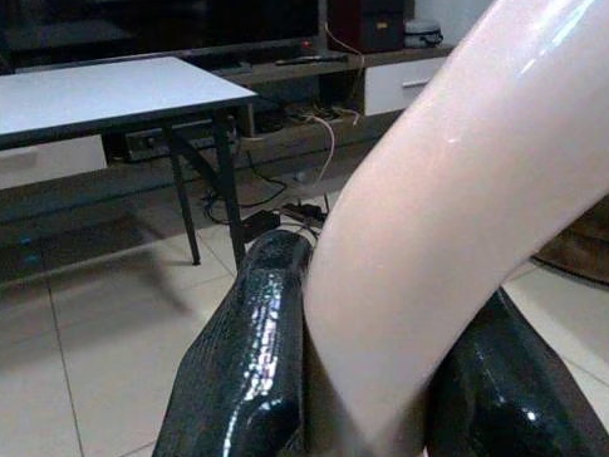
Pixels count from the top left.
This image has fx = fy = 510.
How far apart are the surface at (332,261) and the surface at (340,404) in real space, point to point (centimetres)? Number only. 1.9
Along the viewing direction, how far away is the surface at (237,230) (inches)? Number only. 38.7
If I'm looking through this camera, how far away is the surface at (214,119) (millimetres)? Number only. 896
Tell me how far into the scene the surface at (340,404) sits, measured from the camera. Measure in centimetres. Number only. 6.7
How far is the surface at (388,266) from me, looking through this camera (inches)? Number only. 2.4
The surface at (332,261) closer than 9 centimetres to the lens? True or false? True.
